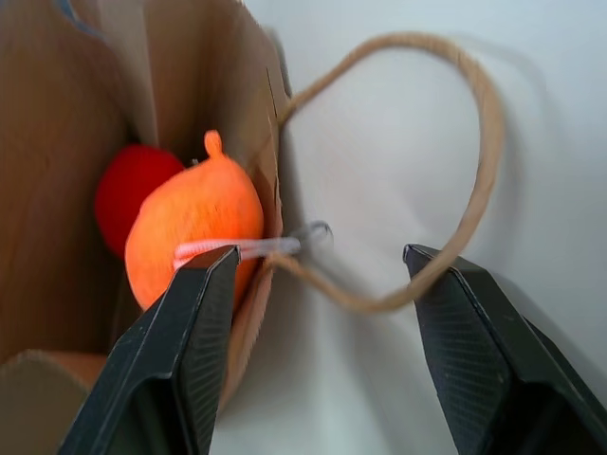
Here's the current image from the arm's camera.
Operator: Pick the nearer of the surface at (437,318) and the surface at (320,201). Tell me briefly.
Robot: The surface at (437,318) is closer to the camera.
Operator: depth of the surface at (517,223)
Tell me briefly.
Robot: Roughly 8.4 centimetres.
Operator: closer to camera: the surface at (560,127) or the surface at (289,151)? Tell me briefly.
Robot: the surface at (560,127)
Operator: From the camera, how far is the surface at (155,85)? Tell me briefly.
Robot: Estimated at 17.0 centimetres.
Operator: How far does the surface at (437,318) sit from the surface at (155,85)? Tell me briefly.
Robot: The distance is about 15.6 centimetres.
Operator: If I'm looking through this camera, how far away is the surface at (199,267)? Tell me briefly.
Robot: About 7.9 centimetres from the camera.
